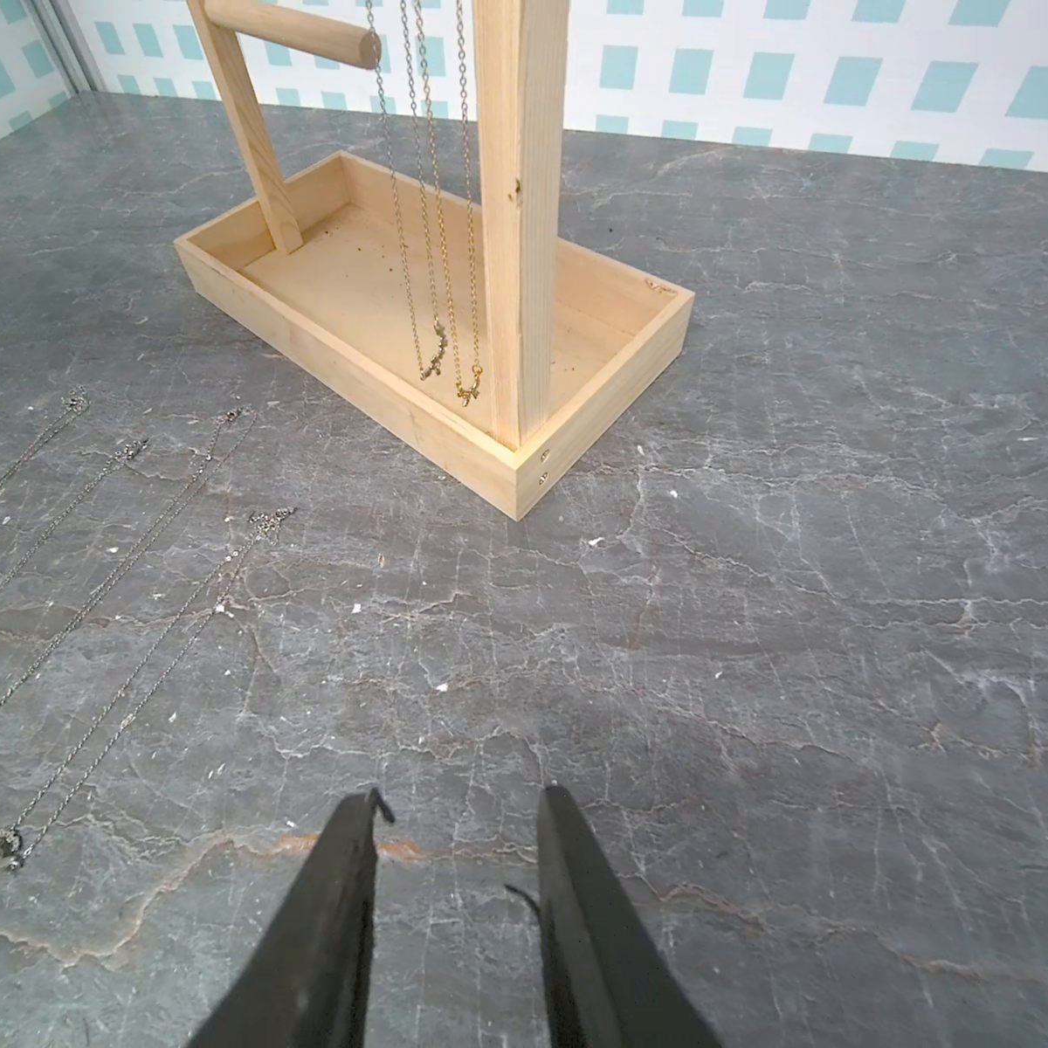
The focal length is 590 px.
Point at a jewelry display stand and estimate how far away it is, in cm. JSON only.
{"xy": [295, 264], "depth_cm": 43.8}
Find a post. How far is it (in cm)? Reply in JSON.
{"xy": [528, 133], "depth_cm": 18.2}
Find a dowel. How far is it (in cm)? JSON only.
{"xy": [341, 41], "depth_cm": 28.3}
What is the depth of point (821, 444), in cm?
30.0
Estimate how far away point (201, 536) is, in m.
0.299
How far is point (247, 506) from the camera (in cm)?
30.8
